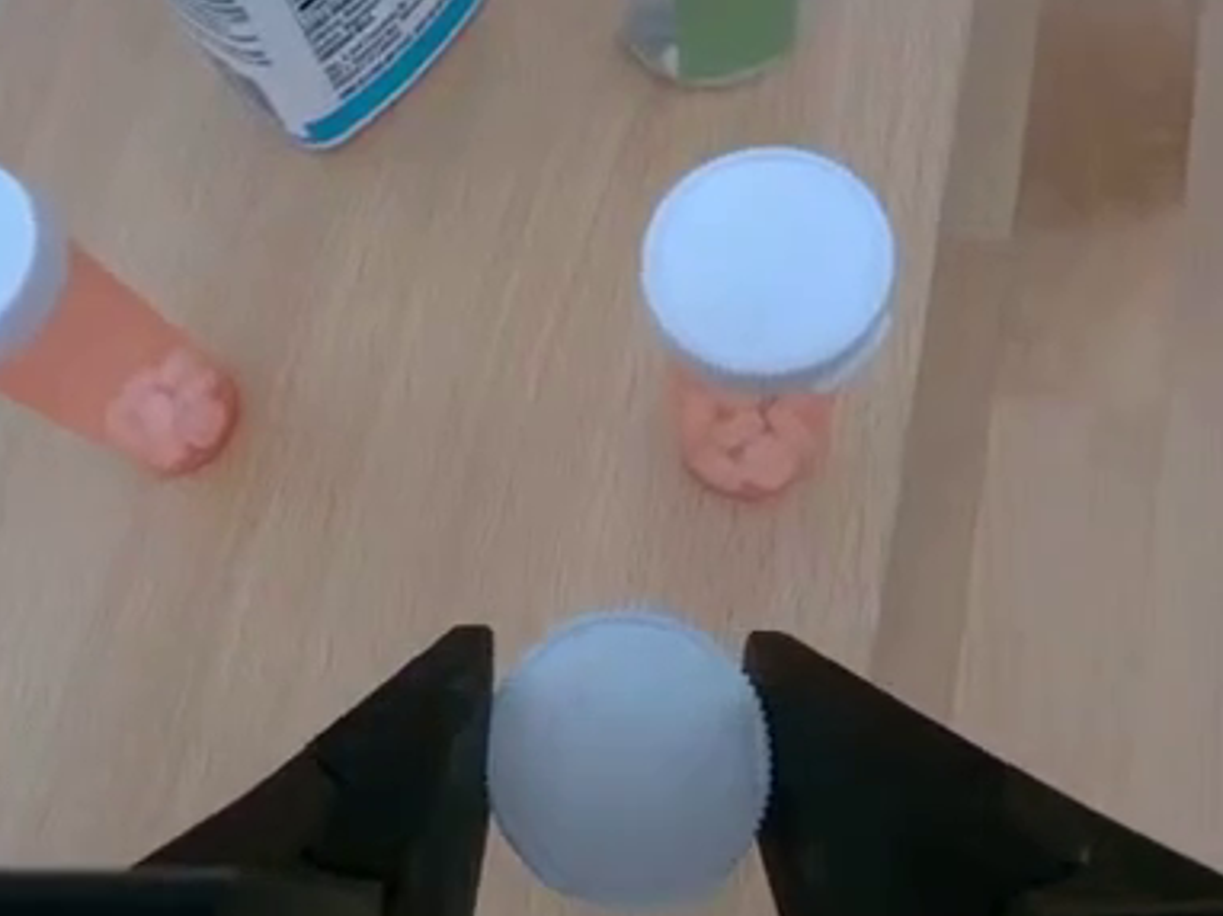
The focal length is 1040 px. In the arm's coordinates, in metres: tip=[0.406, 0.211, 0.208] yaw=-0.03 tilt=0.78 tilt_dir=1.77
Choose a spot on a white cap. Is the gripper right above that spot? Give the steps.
White cap: pixel (766, 245)
Going straight down, the gripper lands at: (626, 681)
Gap right in the picture ~ 0.019 m
Gap up in the picture ~ 0.049 m
Picture right, in the arm's axes = (cos(yaw), sin(yaw)) = (cos(-0.03), sin(-0.03)) = (1.000, -0.030)
Picture up, in the arm's axes = (-sin(yaw), cos(yaw)) = (0.030, 1.000)
Move = gap right * picture right + gap up * picture up = 0.019 * (1.000, -0.030) + 0.049 * (0.030, 1.000) = (0.020, 0.048) m
Goal = tip + move = (0.406, 0.211) + (0.020, 0.048) = (0.426, 0.259) m
Length of the move = sqrt(0.020**2 + 0.048**2) = 0.052 m
Lined up (within 0.02 m)? 0.052 >= 0.02, so no
